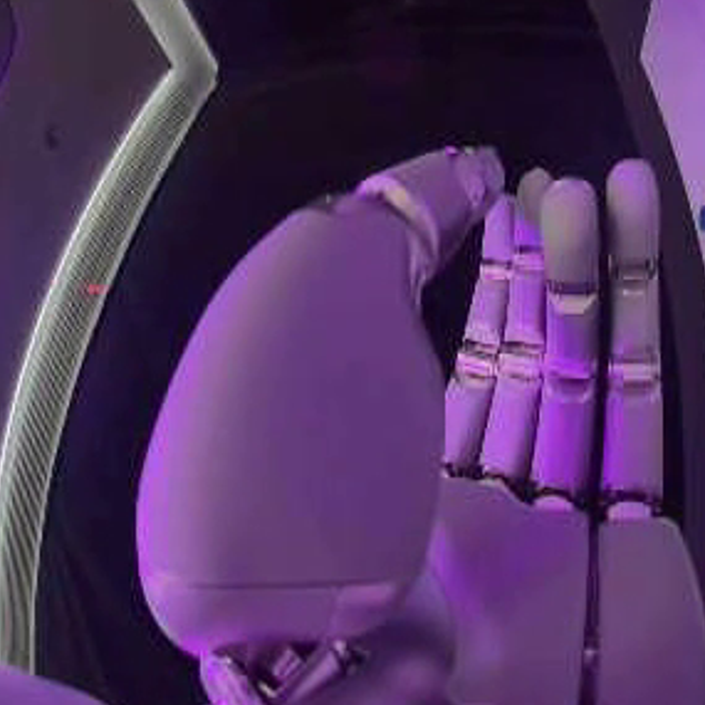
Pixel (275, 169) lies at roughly 106.5 cm from the camera.
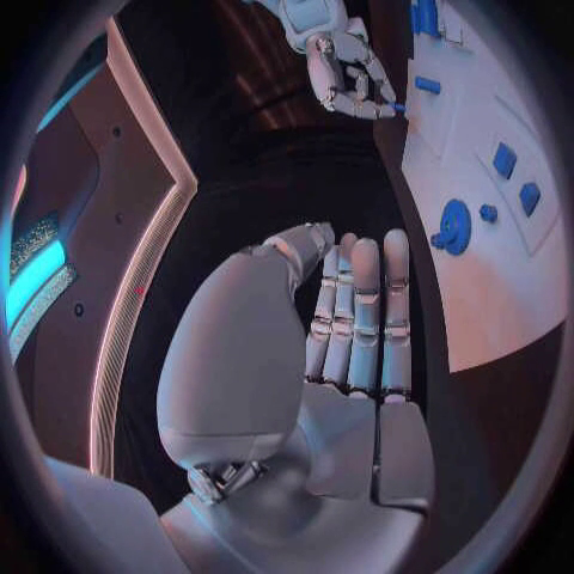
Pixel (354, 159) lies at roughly 94.2 cm from the camera.
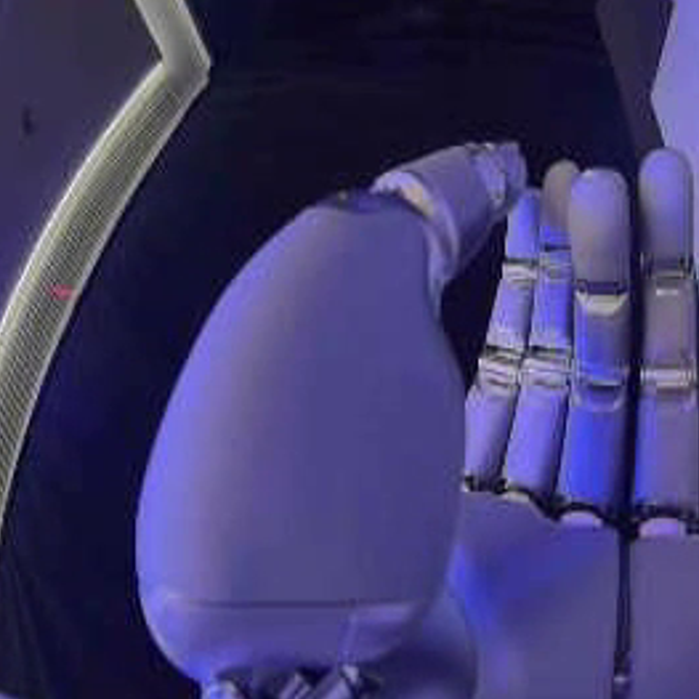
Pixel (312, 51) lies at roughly 130.8 cm from the camera.
